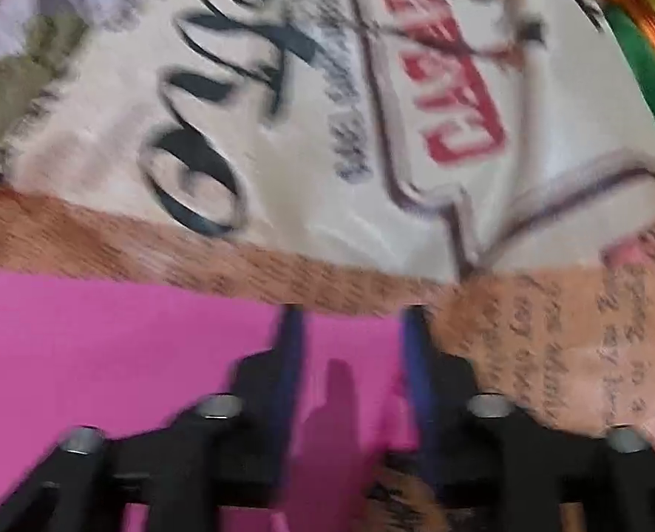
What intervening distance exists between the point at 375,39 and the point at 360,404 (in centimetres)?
18.0

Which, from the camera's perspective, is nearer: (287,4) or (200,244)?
(200,244)

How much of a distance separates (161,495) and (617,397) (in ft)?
0.488

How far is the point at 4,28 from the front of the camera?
1.326ft

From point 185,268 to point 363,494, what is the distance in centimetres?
12.0

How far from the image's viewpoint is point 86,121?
20.9 cm

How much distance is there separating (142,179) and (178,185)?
2.0cm

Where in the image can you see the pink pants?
[29, 399]

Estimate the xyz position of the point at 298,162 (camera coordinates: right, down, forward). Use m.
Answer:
(-0.013, -0.047, 0.203)

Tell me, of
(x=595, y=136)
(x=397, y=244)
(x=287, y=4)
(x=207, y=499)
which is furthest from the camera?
(x=287, y=4)

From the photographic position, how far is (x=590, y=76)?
16.7cm

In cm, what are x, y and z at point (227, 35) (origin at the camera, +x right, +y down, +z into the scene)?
(-5.7, -12.5, 22.4)

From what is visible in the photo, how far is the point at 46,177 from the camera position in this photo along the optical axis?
0.688ft

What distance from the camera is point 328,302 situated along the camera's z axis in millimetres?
196

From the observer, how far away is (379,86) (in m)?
0.212

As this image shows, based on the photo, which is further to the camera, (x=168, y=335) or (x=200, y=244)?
(x=200, y=244)

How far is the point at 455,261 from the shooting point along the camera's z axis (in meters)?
0.185

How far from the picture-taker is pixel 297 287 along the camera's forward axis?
196 millimetres
